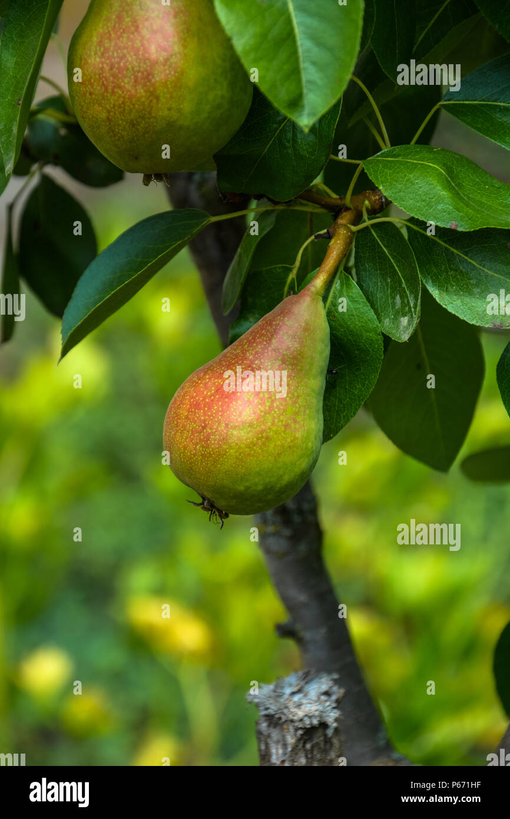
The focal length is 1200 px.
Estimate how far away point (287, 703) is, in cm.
49.0
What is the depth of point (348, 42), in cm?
35.2
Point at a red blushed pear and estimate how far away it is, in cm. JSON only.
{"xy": [252, 419], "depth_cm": 38.9}
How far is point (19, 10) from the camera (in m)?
0.399
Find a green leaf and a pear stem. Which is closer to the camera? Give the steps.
Green leaf: at (422, 403), depth ~ 52.2 cm
Pear stem: at (343, 229), depth ~ 41.9 cm
Depths: 41.9 < 52.2
Answer: pear stem
